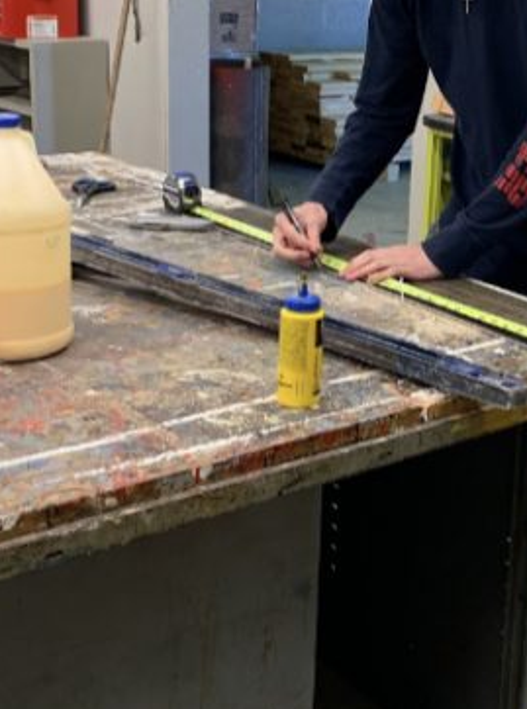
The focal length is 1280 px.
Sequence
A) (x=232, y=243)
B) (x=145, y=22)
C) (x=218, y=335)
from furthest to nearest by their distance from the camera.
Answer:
(x=145, y=22), (x=232, y=243), (x=218, y=335)

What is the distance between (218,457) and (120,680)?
12.5 inches

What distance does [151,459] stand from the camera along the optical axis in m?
1.28

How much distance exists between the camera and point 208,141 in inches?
231

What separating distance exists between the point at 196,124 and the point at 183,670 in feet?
14.6

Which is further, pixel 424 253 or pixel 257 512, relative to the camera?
pixel 424 253

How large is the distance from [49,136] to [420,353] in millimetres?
4339

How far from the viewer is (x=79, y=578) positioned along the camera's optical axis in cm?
137

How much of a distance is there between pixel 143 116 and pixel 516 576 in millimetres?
4367

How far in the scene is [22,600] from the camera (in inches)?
52.9

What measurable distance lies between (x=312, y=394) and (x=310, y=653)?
0.38 metres

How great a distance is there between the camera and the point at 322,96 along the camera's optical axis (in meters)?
6.41

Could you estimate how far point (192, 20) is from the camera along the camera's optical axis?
18.3 feet

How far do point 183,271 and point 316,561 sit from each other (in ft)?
1.51

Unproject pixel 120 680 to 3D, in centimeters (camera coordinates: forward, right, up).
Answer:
(145, -15, -35)

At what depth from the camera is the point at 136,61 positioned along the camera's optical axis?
578cm

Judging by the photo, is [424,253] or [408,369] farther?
[424,253]

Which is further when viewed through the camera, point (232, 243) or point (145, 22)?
point (145, 22)

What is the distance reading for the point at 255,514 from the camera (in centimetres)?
148

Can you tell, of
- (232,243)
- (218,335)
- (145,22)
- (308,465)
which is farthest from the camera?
(145,22)

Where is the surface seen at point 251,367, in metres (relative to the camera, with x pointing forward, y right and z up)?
(1.53, -0.01, -0.01)

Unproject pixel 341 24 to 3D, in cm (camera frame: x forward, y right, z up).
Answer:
(740, 45, 193)

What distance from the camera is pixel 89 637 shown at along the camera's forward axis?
141 centimetres
